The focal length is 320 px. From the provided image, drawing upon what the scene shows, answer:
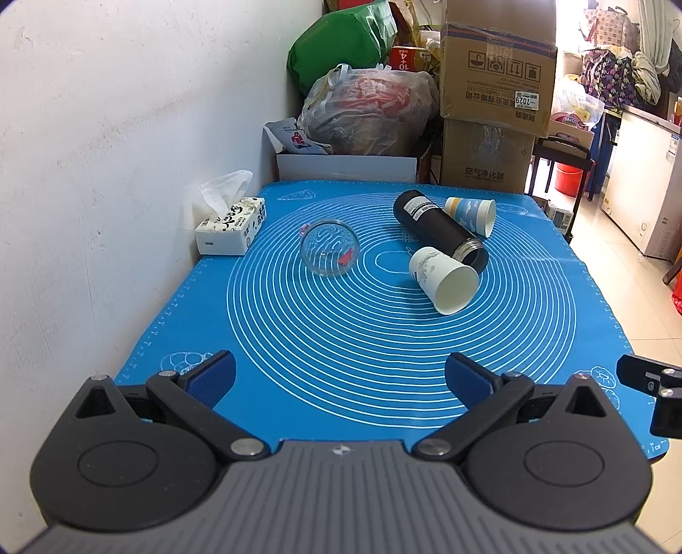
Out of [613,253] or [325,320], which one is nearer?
[325,320]

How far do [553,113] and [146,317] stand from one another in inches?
42.17

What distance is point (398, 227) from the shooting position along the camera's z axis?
1.866ft

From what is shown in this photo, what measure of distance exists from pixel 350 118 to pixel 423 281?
1.810 ft

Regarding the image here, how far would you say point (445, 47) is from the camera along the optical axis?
521 millimetres

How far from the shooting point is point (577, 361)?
0.993 ft

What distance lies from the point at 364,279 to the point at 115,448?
1.352 ft

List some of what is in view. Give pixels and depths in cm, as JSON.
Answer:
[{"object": "white cup", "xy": [443, 279], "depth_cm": 35.5}, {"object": "flask", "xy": [439, 230], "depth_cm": 45.0}]

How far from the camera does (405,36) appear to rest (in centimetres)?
105.8

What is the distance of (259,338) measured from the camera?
0.37m

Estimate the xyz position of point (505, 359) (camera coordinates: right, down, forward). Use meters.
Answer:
(0.186, 0.094, 0.321)

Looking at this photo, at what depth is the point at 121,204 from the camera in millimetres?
335

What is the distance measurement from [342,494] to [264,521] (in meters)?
0.01

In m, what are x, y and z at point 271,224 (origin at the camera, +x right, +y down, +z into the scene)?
(-0.136, -0.102, 0.599)

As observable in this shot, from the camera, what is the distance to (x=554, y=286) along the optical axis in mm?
417

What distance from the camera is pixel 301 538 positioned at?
36 mm

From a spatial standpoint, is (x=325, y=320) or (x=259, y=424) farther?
(x=325, y=320)

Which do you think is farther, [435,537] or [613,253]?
[613,253]
